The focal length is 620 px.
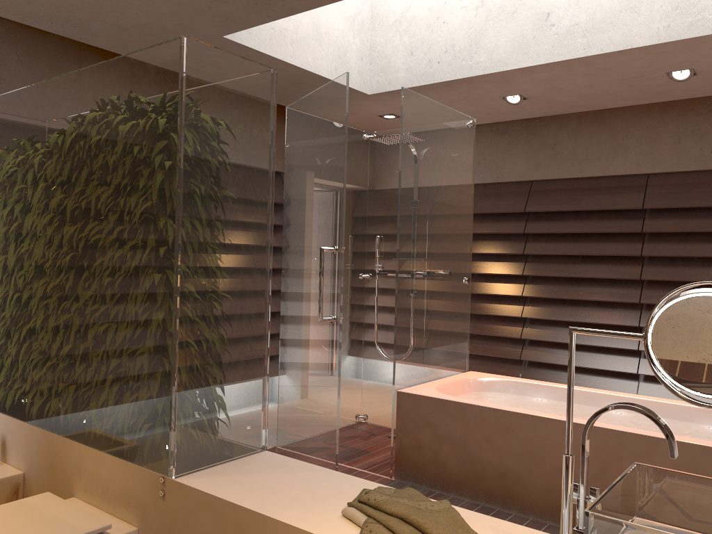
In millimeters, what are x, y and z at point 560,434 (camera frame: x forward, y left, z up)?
(2893, -958, -788)

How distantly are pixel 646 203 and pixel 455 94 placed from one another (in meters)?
1.78

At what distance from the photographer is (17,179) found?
2.24 m

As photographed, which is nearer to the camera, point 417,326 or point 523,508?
point 523,508

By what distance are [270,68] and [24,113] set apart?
97 centimetres

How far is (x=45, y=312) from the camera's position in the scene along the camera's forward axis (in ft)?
6.90

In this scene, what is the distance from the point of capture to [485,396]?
375 cm

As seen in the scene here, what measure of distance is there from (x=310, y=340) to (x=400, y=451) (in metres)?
0.80

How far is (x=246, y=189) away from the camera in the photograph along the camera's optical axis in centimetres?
185

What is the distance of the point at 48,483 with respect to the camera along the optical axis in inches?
82.0

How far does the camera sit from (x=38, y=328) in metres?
2.13

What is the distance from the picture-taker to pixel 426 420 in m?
3.33

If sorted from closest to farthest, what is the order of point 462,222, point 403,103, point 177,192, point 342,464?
point 177,192
point 403,103
point 342,464
point 462,222

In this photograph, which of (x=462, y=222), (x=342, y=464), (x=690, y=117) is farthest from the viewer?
(x=690, y=117)

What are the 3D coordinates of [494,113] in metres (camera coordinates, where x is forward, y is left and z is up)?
(5.20, -1.17, 1.29)

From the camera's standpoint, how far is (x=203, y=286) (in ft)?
5.67

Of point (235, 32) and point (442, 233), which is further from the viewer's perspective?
point (442, 233)

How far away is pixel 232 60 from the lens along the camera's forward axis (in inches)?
70.5

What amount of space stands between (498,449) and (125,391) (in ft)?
6.43

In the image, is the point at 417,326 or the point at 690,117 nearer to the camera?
the point at 417,326

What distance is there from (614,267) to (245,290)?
13.4ft

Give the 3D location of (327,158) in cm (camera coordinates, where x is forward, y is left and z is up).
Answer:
(340, 16, 60)

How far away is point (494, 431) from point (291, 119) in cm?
222
